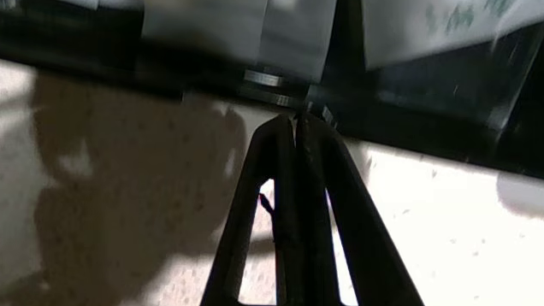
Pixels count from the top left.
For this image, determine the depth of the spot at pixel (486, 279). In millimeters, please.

Roughly 257 millimeters.

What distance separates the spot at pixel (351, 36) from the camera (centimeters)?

Roughly 19.4 centimeters.

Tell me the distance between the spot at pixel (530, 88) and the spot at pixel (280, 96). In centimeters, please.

Roughly 8.9 centimeters.

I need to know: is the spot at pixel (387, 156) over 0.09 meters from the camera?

Yes.

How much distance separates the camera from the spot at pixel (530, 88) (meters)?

Roughly 0.200 meters.

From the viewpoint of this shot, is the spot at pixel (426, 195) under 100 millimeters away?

No.

